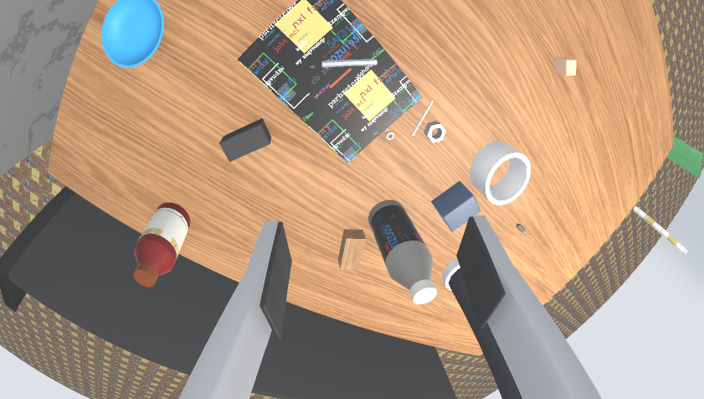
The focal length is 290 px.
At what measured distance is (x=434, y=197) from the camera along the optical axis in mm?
460

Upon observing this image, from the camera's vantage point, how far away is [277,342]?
0.615m

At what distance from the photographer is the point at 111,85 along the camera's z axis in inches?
10.74

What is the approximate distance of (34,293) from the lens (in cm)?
26.7

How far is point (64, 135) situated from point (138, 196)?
16.2 centimetres

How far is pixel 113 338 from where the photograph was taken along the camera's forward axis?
34.7cm

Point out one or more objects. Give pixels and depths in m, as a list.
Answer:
- nut (391, 137): 0.389 m
- book (331, 91): 0.318 m
- block (245, 140): 0.329 m
- bottle (403, 250): 0.352 m

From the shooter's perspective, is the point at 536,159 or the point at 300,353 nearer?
the point at 536,159

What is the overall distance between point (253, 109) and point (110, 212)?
0.985ft

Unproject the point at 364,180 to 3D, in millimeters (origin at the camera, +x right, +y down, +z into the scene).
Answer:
(18, -27, 421)

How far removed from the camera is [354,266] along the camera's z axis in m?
0.473

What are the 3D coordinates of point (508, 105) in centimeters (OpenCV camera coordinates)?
(24.3, -14.7, 39.6)

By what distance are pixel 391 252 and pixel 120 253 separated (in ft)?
1.811

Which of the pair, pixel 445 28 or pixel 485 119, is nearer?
pixel 445 28

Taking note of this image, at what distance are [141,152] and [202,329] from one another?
0.372m

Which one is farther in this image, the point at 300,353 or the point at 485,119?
the point at 300,353

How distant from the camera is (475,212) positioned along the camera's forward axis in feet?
1.414

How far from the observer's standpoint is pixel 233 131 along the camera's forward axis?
0.347 m
